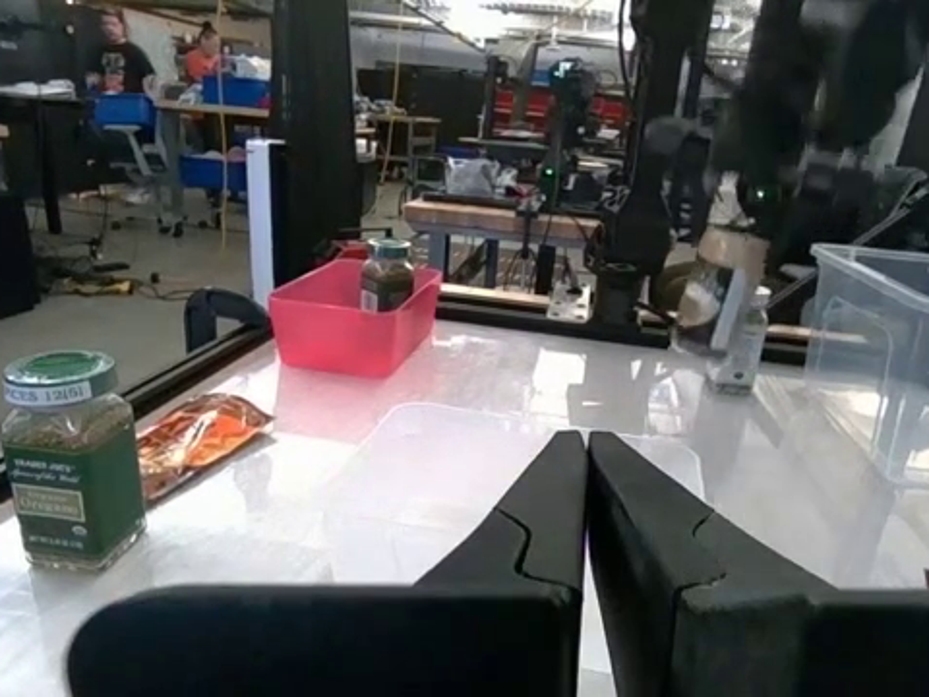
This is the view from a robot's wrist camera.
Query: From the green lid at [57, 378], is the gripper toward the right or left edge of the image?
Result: right
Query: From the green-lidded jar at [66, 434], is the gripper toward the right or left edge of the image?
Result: right
